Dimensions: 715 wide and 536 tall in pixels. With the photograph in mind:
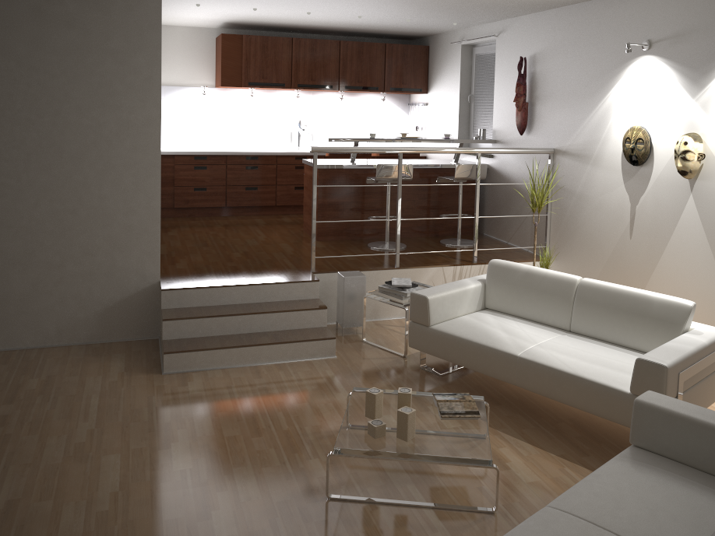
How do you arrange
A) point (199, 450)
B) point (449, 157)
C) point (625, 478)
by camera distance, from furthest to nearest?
point (449, 157)
point (199, 450)
point (625, 478)

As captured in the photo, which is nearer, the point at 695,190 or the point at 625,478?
the point at 625,478

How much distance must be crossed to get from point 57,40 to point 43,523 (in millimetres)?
3230

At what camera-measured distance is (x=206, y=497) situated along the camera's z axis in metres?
3.41

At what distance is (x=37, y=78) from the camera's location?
479cm

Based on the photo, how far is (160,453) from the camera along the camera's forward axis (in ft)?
12.4

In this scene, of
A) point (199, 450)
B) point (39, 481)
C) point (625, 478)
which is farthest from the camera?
point (199, 450)

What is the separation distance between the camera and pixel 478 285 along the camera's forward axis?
503 centimetres

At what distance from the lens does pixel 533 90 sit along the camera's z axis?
254 inches

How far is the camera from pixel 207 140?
872cm

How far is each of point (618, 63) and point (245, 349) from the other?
364cm

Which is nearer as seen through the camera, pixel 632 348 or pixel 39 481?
pixel 39 481

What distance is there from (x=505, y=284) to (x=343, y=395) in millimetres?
1391

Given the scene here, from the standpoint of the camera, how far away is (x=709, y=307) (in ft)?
15.4

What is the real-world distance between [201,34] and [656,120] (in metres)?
5.78

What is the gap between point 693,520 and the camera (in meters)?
2.57

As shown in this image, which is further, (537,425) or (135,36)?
(135,36)

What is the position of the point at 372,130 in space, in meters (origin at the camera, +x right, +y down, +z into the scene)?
(0.21, -1.92, 9.37)

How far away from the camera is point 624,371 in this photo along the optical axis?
3.93 metres

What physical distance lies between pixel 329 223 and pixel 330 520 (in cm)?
411

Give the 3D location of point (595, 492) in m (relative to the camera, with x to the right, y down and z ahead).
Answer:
(0.91, 0.84, 2.75)

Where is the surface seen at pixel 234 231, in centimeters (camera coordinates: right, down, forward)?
(-134, -40, 746)

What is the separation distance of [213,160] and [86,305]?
333cm
